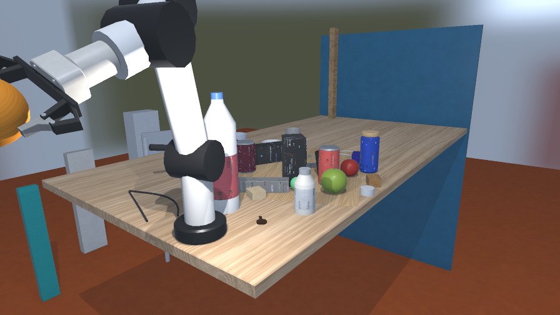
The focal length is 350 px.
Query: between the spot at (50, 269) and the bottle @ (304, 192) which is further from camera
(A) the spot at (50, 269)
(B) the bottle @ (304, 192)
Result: (A)
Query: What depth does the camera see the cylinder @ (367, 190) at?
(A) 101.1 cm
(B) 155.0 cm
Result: (A)
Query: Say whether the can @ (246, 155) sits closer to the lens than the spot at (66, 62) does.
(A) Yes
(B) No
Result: (B)
